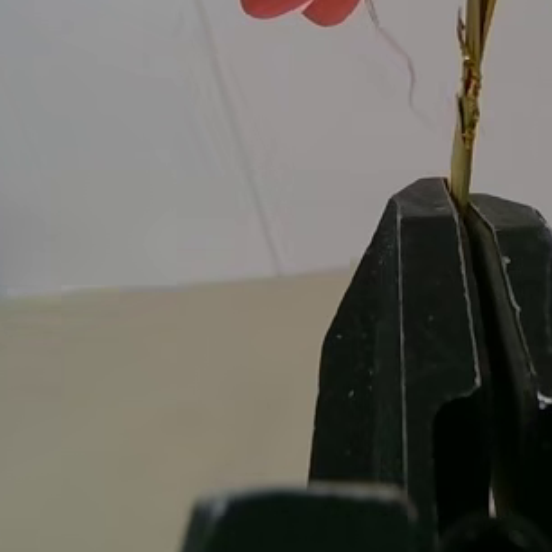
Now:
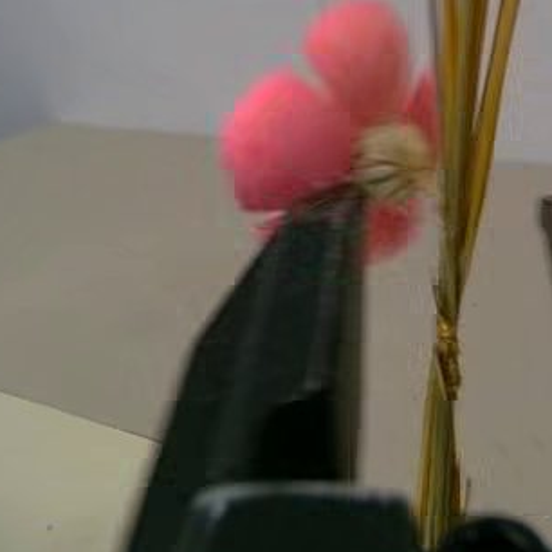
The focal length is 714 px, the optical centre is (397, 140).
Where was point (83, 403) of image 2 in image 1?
out of view
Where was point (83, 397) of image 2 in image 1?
out of view
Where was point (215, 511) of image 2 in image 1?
on the gripper
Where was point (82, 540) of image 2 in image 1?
out of view
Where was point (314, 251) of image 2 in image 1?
on the gripper
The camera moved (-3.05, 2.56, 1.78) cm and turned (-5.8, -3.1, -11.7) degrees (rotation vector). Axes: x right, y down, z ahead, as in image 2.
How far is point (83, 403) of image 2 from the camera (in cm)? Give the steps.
In image 1: out of view, so can't triangulate
Depth ≈ 39.0 cm
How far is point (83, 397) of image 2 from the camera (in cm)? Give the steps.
In image 1: out of view, so can't triangulate
Depth ≈ 39.5 cm
